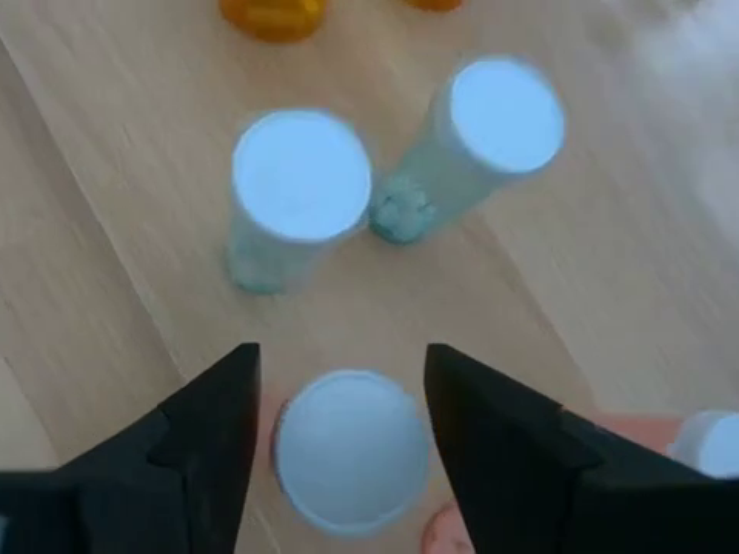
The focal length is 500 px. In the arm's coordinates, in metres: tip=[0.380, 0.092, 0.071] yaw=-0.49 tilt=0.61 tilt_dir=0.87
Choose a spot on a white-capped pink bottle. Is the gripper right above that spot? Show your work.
White-capped pink bottle: at (348, 451)
Going straight down, the gripper lands at: (319, 369)
Error right in the picture ≈ -0.006 m, after correcting for the viewing angle (in raw pixels, the point is right of the landing spot)
Error up in the picture ≈ -0.016 m
Picture right, in the arm's axes = (cos(yaw), sin(yaw)) = (cos(-0.49), sin(-0.49)) = (0.882, -0.471)
Picture up, in the arm's axes = (-sin(yaw), cos(yaw)) = (0.471, 0.882)
Move = error right · picture right + error up · picture up = -0.006 · (0.882, -0.471) + (-0.016) · (0.471, 0.882) = (-0.013, -0.011) m
New position = tip + move = (0.380, 0.092) + (-0.013, -0.011) = (0.367, 0.081) m
Distance to move = √((-0.013)² + (-0.011)²) = 0.017 m
Lined up (within 0.02 m)? 0.017 < 0.02, so yes
